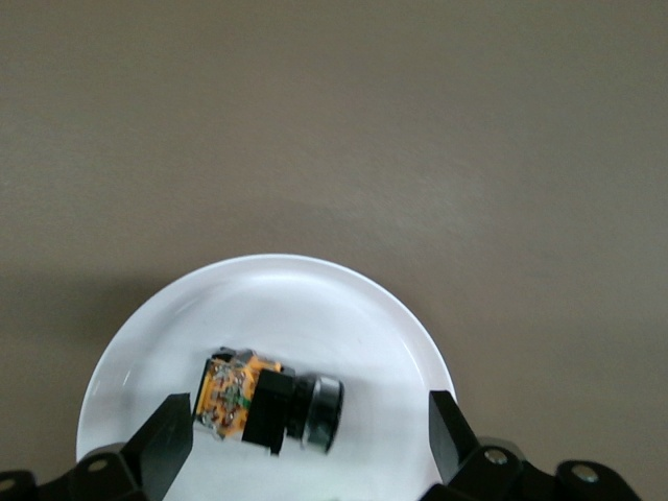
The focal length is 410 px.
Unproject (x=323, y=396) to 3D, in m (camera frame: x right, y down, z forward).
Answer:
(-0.006, 0.067, 0.188)

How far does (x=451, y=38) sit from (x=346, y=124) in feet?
0.25

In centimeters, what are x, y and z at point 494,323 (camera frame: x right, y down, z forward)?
(8.7, 3.9, 22.3)

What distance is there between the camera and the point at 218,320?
209 millimetres

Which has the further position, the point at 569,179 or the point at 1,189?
the point at 569,179

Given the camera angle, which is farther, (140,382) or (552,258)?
(552,258)

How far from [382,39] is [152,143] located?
13.4 cm

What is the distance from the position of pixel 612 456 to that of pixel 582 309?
86mm

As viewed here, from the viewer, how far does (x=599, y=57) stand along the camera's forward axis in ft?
0.75

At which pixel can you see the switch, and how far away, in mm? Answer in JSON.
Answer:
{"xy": [265, 399], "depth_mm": 185}

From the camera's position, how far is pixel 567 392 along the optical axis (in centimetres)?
22.6

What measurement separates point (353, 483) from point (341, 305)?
0.10 meters

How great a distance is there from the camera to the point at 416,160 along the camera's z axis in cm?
22.0

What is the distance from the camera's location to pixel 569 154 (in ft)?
0.75

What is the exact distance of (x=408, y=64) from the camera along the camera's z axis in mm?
219

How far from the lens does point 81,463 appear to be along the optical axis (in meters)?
0.10

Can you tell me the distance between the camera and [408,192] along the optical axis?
219 millimetres

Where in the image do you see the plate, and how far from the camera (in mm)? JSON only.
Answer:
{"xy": [312, 304], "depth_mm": 211}
